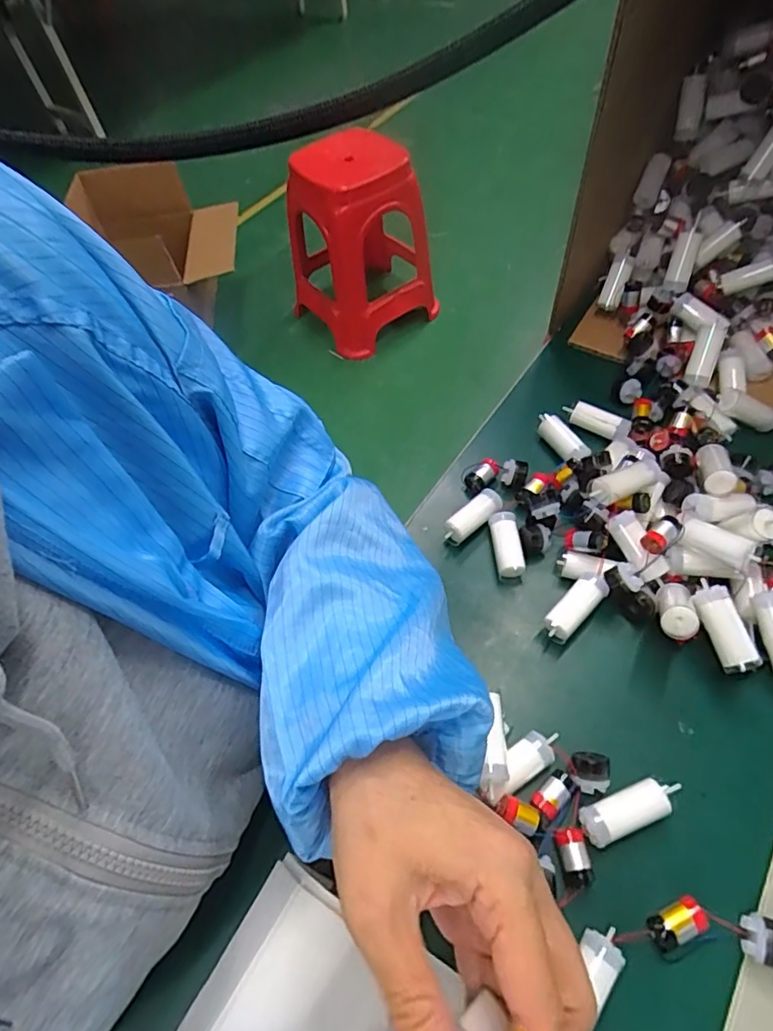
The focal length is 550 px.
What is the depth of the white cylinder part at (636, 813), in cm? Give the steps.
Edges: (583, 832), (681, 786)
Physical size: about 6.2 cm
Apparent size = sqrt((681 - 583)^2 + (832 - 786)^2) = 108 px
Distance = focal length * physical size / apparent size = 550 * 6.2 / 108 = 31.6 cm
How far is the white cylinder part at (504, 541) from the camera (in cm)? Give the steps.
Edges: (500, 511), (513, 579)
Physical size: about 5.3 cm
Apparent size = sqrt((513 - 500)^2 + (579 - 511)^2) = 69 px
Distance = focal length * physical size / apparent size = 550 * 5.3 / 69 = 42.2 cm
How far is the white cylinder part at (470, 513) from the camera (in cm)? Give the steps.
Edges: (444, 541), (499, 494)
Physical size: about 5.5 cm
Apparent size = sqrt((499 - 444)^2 + (541 - 494)^2) = 72 px
Distance = focal length * physical size / apparent size = 550 * 5.5 / 72 = 42.0 cm
